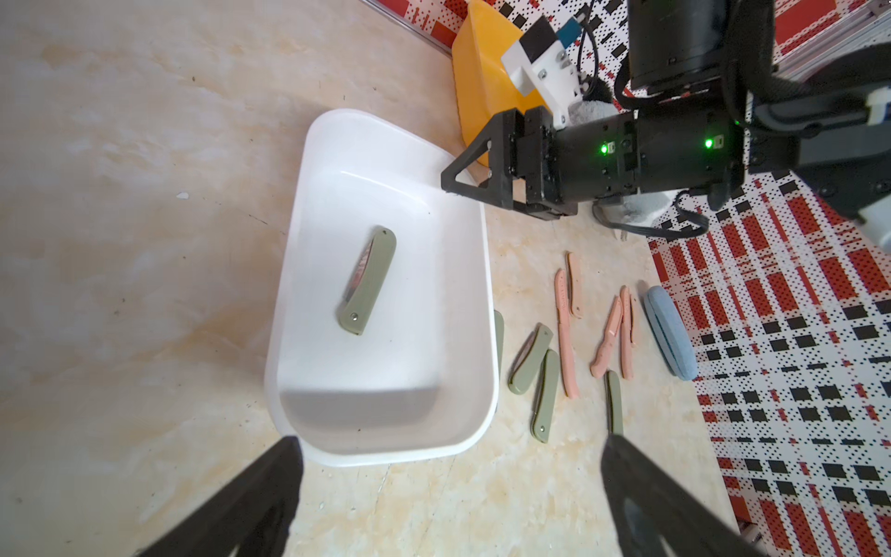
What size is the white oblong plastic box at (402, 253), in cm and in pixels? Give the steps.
Actual size ≈ 24.9 cm
Edge pixels: (368, 463), (421, 138)
Size in pixels = √((421 - 368)² + (463 - 138)²) = 329 px
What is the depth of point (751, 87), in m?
0.164
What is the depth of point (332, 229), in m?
0.279
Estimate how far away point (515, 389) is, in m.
0.336
